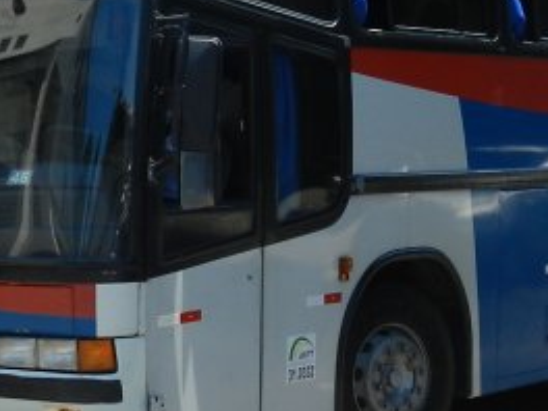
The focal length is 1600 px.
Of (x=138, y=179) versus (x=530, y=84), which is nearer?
(x=138, y=179)

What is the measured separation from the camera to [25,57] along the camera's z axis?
772 centimetres

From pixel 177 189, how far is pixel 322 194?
117 cm

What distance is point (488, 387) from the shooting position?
988 cm

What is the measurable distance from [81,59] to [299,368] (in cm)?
203

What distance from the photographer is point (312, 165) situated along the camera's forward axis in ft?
27.8

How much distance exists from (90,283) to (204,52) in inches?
47.4

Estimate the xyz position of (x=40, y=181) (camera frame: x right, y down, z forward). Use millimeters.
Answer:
(-1087, -114, 7539)

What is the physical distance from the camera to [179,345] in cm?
760

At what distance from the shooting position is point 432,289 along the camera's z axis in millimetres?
9606

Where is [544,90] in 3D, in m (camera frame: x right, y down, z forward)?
(1.75, -0.74, 10.24)

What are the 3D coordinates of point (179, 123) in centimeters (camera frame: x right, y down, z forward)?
(-44, -38, 747)

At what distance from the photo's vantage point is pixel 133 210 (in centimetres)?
736

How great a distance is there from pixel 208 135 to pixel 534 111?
3210mm

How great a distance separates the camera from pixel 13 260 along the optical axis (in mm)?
7544

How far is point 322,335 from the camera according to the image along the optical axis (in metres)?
8.53

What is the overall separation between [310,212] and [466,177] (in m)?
1.51

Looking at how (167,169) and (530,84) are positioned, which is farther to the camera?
(530,84)

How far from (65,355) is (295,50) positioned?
2.08 metres

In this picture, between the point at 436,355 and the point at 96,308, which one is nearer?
the point at 96,308

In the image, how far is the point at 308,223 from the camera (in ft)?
27.7
